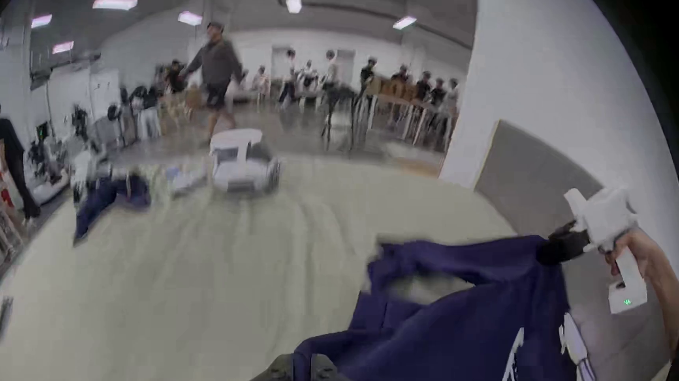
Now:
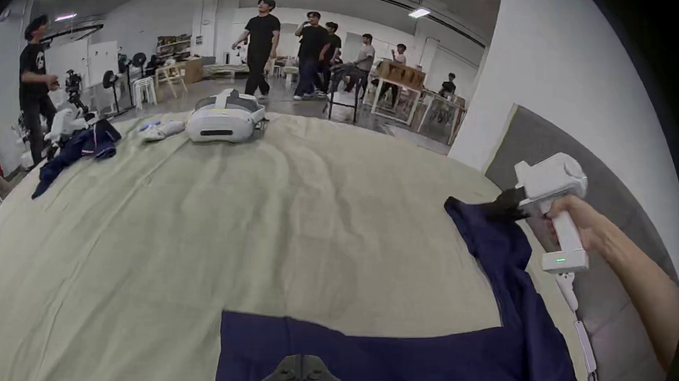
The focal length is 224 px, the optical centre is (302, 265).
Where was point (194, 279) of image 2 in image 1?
[252, 314]
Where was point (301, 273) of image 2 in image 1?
[327, 303]
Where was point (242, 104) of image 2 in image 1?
[259, 156]
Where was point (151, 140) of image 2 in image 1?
[183, 193]
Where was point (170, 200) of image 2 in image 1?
[217, 251]
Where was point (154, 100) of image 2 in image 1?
[159, 133]
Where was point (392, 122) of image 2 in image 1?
[388, 139]
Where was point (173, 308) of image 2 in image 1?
[241, 335]
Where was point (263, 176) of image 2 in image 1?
[287, 226]
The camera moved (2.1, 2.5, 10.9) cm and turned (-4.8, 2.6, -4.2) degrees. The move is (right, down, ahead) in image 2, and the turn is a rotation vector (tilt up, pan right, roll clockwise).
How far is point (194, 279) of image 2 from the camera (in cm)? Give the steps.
In image 1: (252, 314)
Lens distortion: too large to triangulate
Estimated depth ~ 22.0 cm
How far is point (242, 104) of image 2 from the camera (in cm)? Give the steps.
In image 1: (259, 156)
Lens distortion: too large to triangulate
Estimated depth ~ 43.4 cm
